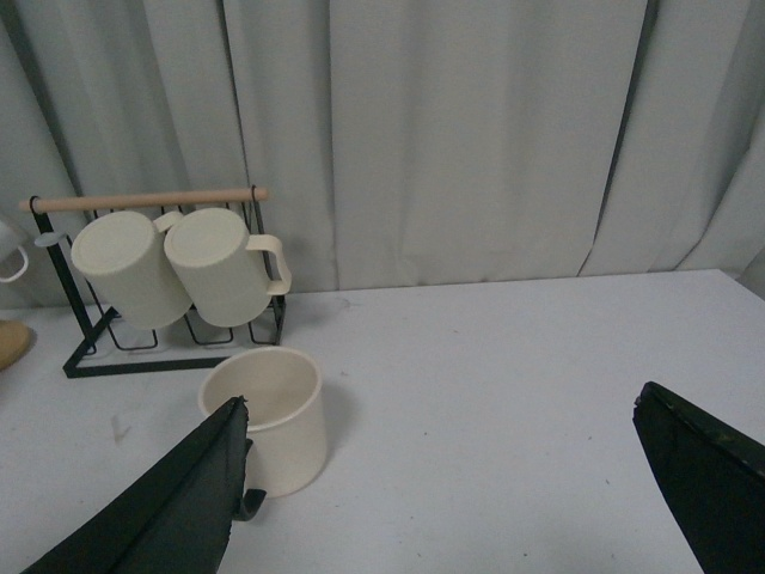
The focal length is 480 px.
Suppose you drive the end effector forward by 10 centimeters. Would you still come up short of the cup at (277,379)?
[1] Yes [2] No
1
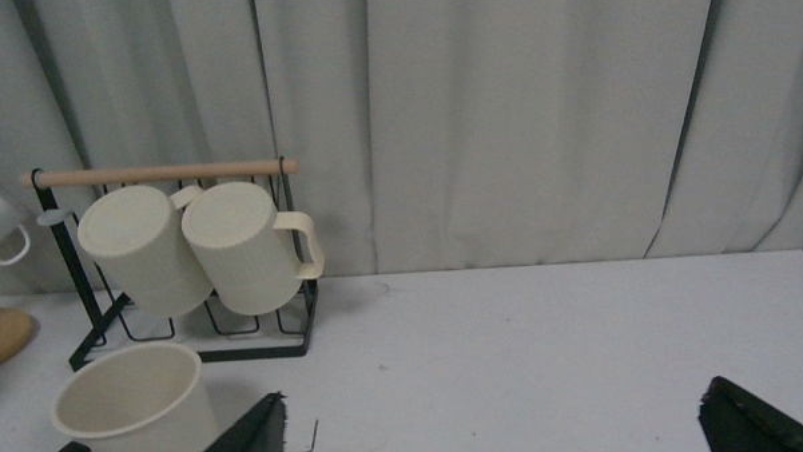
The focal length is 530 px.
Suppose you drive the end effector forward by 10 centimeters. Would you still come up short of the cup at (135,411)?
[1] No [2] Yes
2
